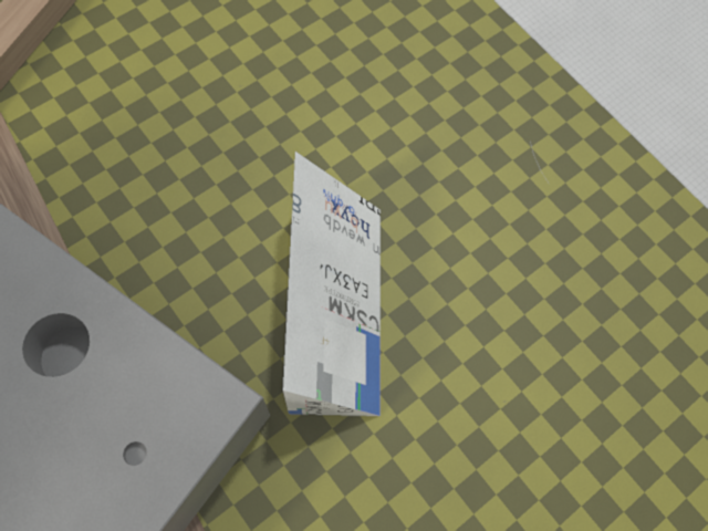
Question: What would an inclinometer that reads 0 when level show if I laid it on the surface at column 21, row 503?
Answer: 0 degrees

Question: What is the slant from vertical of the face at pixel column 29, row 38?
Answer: 0 degrees

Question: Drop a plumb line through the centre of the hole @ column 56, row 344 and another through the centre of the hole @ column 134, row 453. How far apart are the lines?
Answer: 45 millimetres

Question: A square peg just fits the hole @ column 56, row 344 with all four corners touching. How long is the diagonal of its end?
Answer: 21 millimetres

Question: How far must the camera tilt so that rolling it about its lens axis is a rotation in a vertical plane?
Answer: 69 degrees

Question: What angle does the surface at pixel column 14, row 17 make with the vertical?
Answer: 90 degrees

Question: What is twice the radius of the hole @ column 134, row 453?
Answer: 7 millimetres

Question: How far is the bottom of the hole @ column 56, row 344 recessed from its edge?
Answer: 17 millimetres

